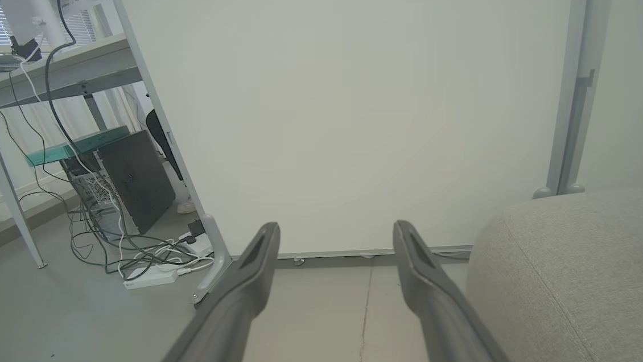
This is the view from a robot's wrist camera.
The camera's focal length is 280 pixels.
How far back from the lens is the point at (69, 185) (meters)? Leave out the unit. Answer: 2.117
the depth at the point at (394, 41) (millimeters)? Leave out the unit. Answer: 586
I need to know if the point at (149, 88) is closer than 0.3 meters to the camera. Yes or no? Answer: no
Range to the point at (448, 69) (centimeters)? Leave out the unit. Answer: 59.0
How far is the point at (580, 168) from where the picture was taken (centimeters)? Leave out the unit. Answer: 61.8
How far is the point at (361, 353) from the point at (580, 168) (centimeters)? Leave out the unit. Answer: 65.5
